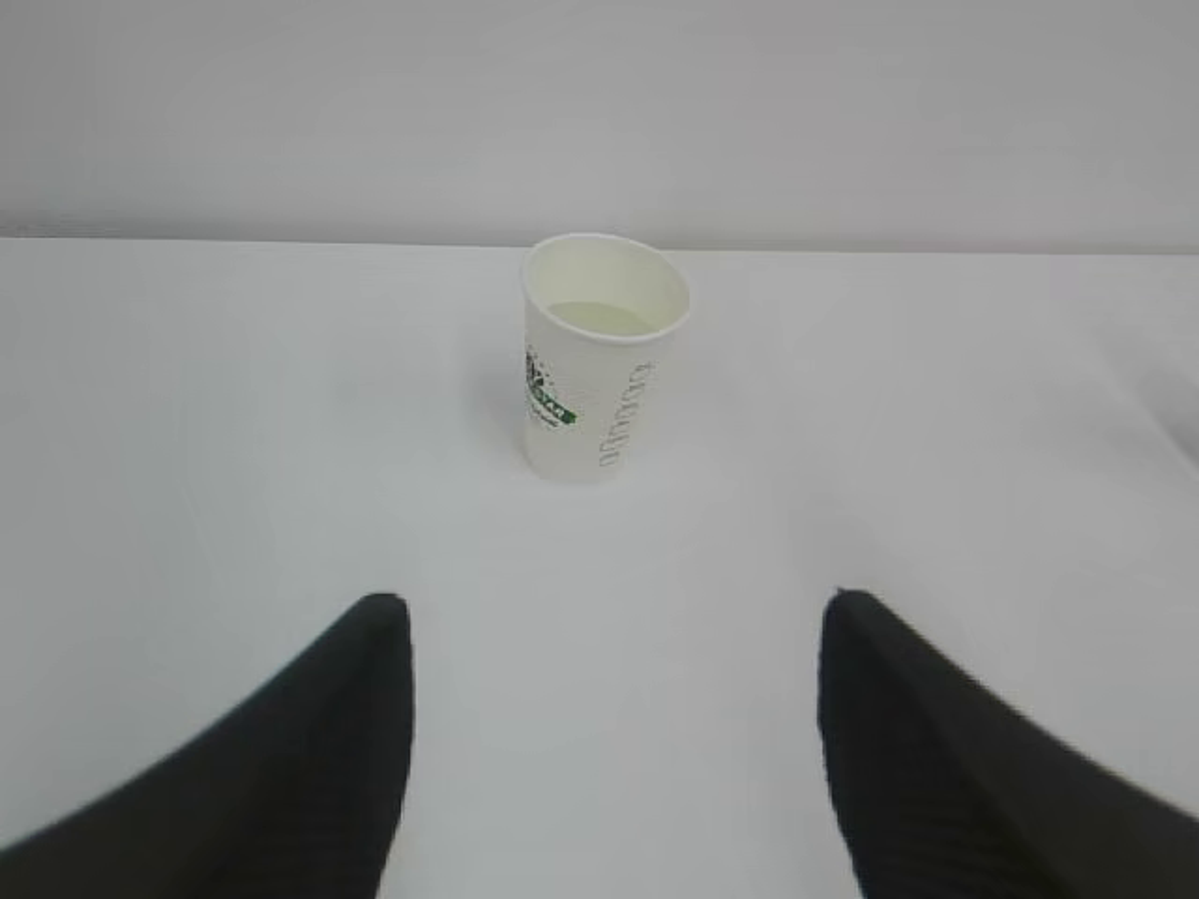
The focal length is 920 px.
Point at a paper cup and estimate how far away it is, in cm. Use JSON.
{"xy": [606, 298], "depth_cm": 47.1}
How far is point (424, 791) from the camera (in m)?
0.361
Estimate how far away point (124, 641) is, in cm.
38.8
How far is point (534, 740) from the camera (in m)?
0.383
